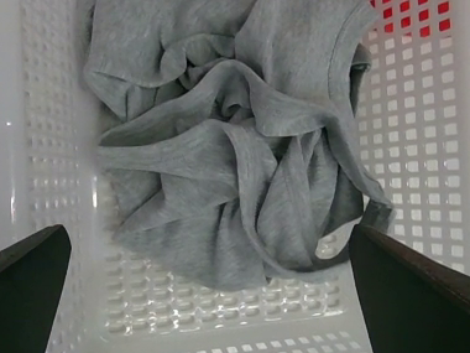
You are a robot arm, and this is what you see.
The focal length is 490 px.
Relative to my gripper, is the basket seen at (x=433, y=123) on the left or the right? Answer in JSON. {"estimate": "right"}
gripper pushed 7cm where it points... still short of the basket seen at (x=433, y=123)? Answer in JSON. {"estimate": true}
